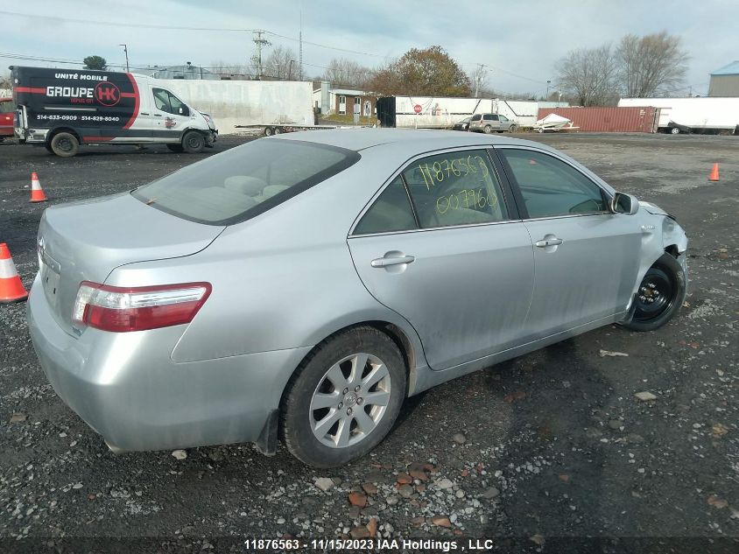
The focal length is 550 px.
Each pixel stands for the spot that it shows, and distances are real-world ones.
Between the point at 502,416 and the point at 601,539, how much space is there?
0.99 meters

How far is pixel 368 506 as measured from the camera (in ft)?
8.18

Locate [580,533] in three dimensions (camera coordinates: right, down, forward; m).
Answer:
(0.90, 1.10, 2.35)

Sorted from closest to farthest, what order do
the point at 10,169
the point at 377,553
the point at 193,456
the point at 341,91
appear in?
the point at 377,553 → the point at 193,456 → the point at 10,169 → the point at 341,91

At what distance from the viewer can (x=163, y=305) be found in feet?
7.11

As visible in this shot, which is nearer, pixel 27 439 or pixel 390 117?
pixel 27 439

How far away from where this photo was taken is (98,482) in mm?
2585

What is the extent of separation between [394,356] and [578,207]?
72.1 inches

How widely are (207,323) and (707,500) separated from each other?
2407mm

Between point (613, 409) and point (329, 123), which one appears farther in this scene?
point (329, 123)

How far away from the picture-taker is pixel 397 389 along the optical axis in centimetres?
284

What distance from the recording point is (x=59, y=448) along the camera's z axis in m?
2.83

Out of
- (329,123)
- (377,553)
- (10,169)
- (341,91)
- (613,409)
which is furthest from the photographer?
(341,91)

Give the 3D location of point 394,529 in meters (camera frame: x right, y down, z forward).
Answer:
(0.11, 1.09, 2.37)

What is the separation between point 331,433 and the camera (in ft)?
8.85

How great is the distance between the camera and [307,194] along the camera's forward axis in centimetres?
263

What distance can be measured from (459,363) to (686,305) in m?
3.17

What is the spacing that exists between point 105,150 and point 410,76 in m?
51.0

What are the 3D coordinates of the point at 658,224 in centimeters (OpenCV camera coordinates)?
(223, -40, 422)

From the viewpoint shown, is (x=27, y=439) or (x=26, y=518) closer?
(x=26, y=518)

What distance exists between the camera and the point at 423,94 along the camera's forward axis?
214 ft

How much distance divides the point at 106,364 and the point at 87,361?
0.39 feet

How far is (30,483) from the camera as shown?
2.57m
